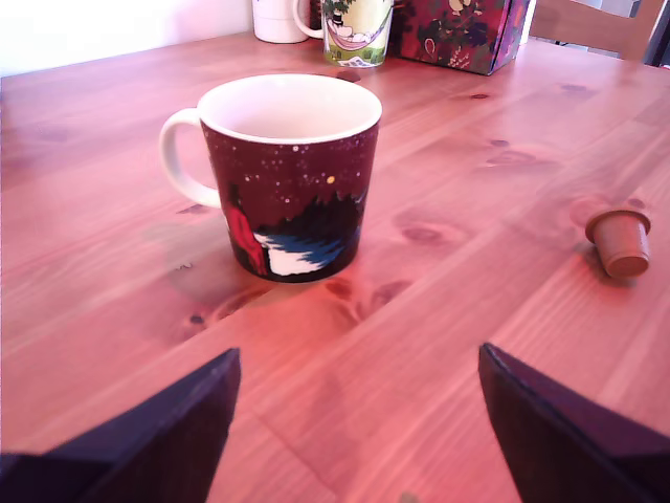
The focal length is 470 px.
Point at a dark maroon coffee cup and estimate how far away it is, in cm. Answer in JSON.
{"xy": [292, 173], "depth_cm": 18.9}
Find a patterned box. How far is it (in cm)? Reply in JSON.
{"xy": [460, 30], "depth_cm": 49.8}
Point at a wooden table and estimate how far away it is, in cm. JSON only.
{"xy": [105, 263], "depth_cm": 24.4}
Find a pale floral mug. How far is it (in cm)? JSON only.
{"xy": [356, 30], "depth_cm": 48.9}
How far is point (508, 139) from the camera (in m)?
0.379
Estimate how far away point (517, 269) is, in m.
0.250
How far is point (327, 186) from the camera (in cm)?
19.8
